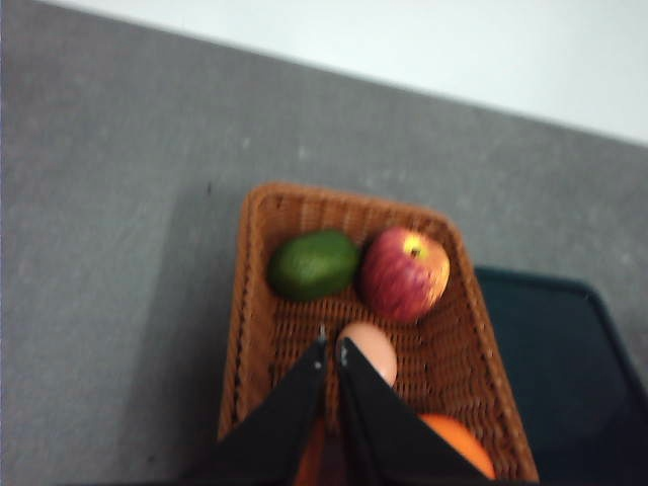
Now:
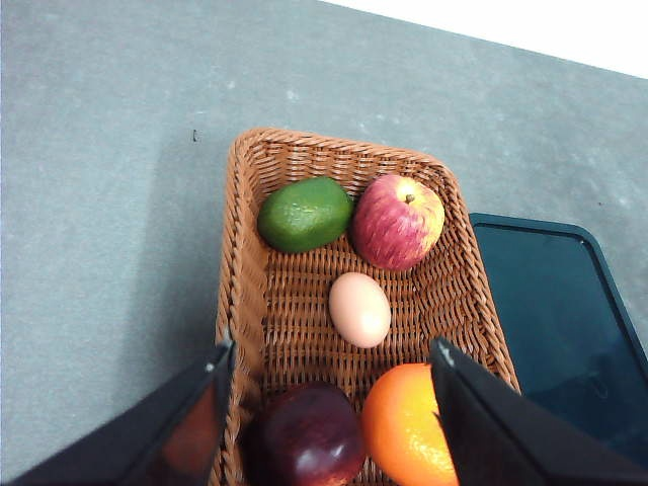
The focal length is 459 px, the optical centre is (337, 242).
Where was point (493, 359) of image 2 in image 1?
[501, 413]
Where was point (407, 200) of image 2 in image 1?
[413, 254]
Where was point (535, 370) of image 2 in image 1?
[543, 427]
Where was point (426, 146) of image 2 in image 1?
[431, 202]
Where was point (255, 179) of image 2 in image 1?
[267, 230]
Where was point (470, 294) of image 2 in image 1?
[476, 346]
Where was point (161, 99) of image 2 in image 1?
[180, 154]
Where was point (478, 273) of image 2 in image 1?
[484, 327]
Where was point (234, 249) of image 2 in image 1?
[244, 297]
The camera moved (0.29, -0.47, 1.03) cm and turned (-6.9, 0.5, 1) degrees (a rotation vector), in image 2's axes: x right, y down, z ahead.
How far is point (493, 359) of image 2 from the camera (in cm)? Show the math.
Same point in image 1: (501, 413)
Lens distortion: small
Corrected for the turn = (501, 413) rotated by (6.9, -0.5, -1) degrees = (493, 349)
Parallax in y = 349 - 359 = -10 px
Pixels from centre = 349 - 242 = 107 px
Depth = (focal length * move down - pixels from centre * move ahead) / parallax = (459 * (-0.47) - 107 * 1.03) / (-10) = (-215.73 - 110.21) / (-10) = -325.94 / (-10) = 32.6 cm
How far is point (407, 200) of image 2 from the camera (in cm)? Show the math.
Same point in image 1: (413, 254)
Lens distortion: small
Corrected for the turn = (413, 254) rotated by (6.9, -0.5, -1) degrees = (409, 197)
Parallax in y = 197 - 200 = -3 px, too small to triangulate
Depth ~ 35.2 cm
